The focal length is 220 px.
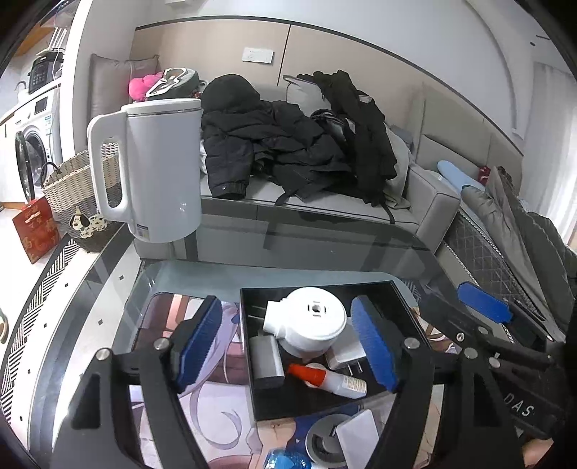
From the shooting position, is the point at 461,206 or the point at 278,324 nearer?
the point at 278,324

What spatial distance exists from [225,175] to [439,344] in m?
0.69

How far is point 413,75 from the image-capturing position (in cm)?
97.9

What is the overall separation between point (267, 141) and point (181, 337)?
81.5cm

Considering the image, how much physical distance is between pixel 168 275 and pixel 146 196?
122 millimetres

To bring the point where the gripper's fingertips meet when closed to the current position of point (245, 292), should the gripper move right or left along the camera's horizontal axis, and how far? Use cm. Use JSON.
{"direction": "left", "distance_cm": 3.7}

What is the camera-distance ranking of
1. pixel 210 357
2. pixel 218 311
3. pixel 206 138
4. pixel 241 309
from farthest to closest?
pixel 206 138, pixel 210 357, pixel 241 309, pixel 218 311

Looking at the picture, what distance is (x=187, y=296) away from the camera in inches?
9.95

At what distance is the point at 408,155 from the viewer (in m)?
0.85

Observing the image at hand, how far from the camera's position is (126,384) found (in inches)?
2.18

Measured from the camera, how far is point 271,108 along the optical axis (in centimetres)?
87.7

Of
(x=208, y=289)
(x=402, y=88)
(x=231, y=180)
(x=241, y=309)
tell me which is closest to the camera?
(x=241, y=309)

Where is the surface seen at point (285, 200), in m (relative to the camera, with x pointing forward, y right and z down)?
(0.710, -0.004, -0.128)

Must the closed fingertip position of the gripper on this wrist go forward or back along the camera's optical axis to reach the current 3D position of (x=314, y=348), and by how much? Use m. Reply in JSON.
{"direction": "forward", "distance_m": 0.036}

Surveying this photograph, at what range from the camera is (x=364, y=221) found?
1.670 ft

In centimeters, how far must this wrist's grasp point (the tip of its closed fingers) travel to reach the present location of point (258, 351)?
8.0

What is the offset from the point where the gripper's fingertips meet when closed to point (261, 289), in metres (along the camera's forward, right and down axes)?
(0.066, -0.023, 0.011)

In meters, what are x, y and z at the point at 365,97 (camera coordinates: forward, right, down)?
(0.965, 0.423, -0.772)

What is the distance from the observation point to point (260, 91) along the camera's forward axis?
0.99 meters

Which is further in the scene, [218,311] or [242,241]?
[242,241]

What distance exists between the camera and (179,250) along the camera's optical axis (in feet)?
1.05

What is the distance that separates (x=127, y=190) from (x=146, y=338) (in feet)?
0.71

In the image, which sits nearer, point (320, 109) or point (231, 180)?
point (231, 180)

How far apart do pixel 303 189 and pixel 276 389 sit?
2.109ft

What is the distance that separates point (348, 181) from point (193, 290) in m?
0.72

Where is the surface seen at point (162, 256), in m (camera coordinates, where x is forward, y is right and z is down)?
(0.300, -0.191, 0.026)

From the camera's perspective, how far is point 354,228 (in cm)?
49.6
